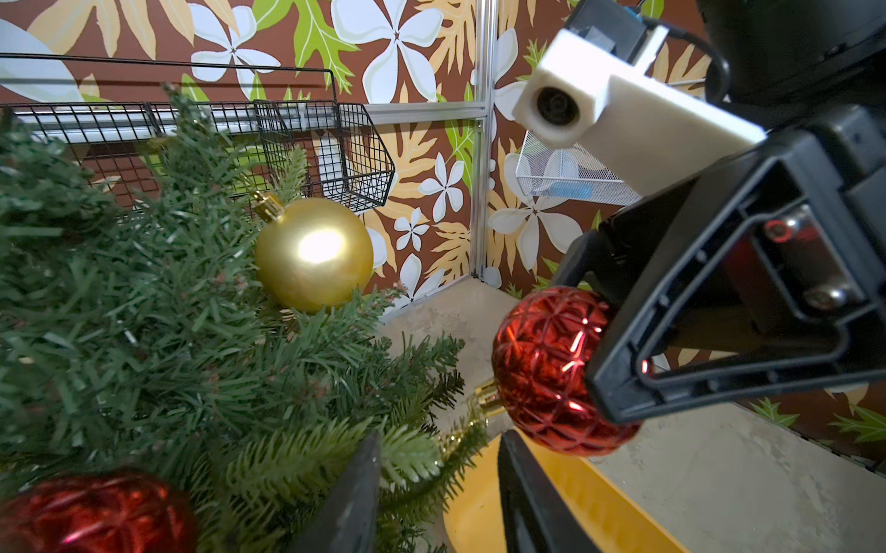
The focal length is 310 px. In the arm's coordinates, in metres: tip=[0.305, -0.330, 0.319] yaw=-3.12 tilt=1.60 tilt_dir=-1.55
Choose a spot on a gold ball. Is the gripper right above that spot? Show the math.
Gold ball: pixel (314, 254)
Spot straight below the gripper: (441, 470)
Gap right in the picture: about -0.058 m
Gap up in the picture: about 0.067 m
Picture right, in the arm's axes = (cos(yaw), sin(yaw)) = (cos(-3.12), sin(-3.12)) = (-1.000, -0.022)
Picture up, in the arm's axes = (-sin(yaw), cos(yaw)) = (0.022, -1.000)
Move = gap right * picture right + gap up * picture up = -0.058 * (-1.000, -0.022) + 0.067 * (0.022, -1.000) = (0.059, -0.066) m
New position = tip + move = (0.305, -0.330) + (0.059, -0.066) = (0.364, -0.396) m
Distance to move = sqrt(0.059^2 + (-0.066)^2) = 0.089 m
Lined up (within 0.02 m)? 0.089 >= 0.02, so no
